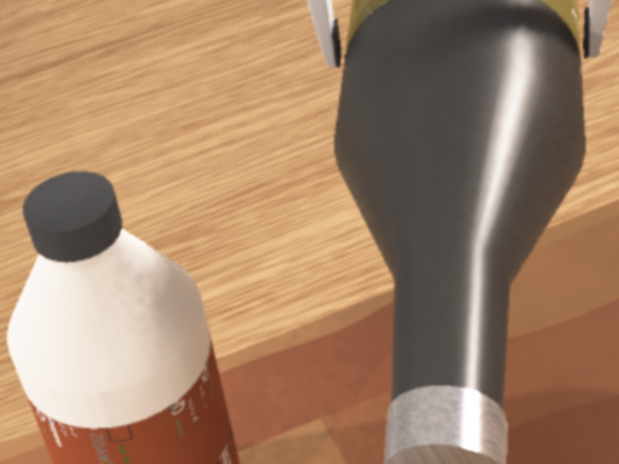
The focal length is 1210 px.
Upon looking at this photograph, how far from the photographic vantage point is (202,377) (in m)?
0.417

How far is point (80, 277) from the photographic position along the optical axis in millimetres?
383

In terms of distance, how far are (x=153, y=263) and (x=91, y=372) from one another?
4.2 centimetres

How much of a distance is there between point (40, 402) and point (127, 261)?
5.9 cm

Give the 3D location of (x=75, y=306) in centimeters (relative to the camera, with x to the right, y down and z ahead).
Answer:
(-7.5, 2.4, 38.4)

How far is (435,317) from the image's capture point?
32.1 cm

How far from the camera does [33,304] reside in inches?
15.48

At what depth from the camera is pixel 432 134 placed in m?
0.348

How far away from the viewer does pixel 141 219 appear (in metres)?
1.720

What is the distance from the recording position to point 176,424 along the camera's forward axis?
1.353 feet

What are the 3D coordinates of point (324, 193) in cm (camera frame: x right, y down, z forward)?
(2.0, -5.4, 172.0)

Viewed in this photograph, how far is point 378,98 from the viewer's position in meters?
0.361

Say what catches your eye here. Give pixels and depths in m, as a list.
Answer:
- bottle (127, 395): 0.393 m
